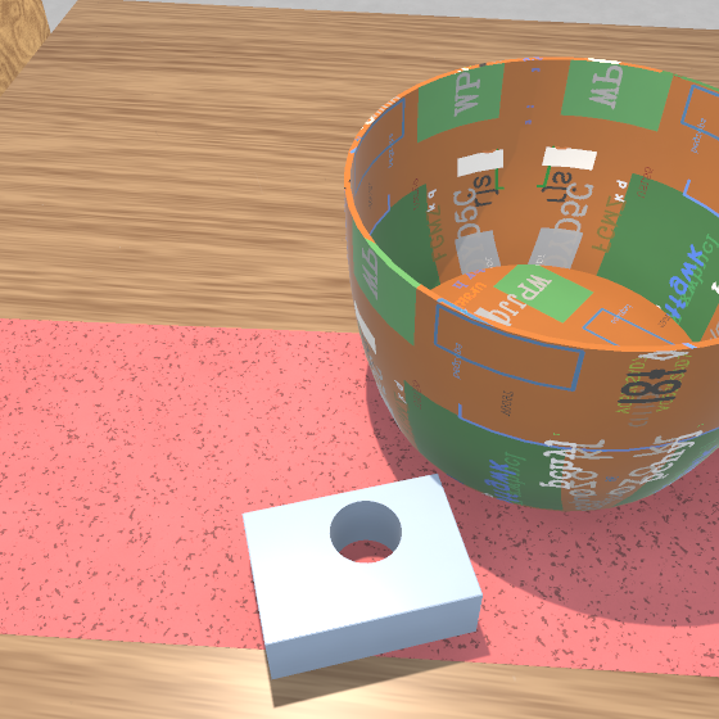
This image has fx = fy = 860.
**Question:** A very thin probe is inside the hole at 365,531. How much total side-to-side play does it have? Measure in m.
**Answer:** 0.034 meters

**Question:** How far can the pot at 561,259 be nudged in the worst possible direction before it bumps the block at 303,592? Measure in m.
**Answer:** 0.013 meters

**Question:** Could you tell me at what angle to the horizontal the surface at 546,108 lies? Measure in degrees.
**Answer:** 89°

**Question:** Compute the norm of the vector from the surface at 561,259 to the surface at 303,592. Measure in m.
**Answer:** 0.306 meters

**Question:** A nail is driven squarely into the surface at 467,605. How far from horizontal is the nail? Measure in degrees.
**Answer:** 1°

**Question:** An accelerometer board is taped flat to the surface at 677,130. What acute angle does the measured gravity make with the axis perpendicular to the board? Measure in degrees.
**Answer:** 89°

